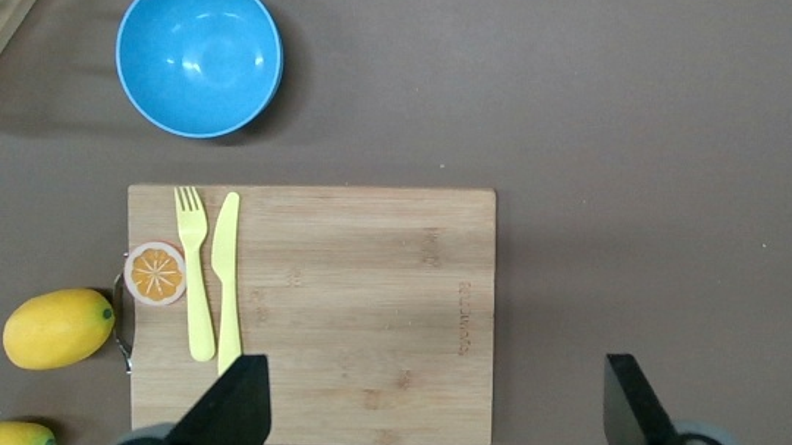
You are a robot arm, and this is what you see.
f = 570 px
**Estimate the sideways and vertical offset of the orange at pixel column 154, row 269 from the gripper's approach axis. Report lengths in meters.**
0.274 m to the left and 0.071 m down

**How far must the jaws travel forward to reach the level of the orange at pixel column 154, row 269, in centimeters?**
33.1 cm

